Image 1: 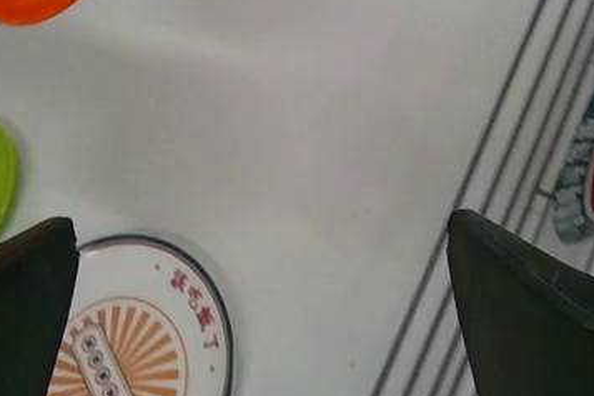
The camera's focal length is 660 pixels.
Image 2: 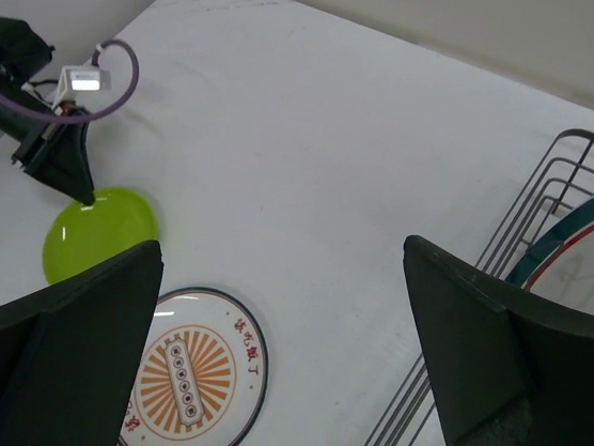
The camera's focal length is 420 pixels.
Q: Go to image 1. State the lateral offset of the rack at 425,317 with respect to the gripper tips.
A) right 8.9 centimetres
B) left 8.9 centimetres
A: A
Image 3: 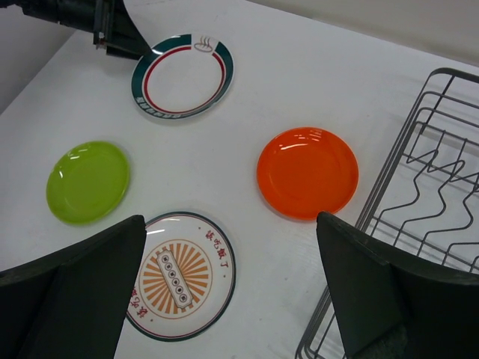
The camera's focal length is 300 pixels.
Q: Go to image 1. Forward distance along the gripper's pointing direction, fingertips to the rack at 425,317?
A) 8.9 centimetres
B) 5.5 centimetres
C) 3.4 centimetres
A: A
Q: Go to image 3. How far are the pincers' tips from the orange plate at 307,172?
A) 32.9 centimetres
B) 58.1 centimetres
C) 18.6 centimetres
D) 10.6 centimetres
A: A
